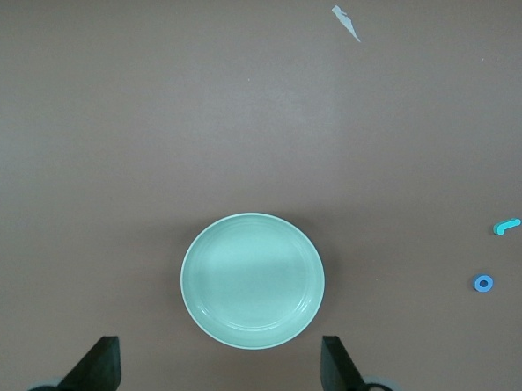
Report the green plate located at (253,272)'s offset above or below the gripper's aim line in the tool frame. 4.9 cm down
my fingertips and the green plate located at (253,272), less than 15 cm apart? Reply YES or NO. NO
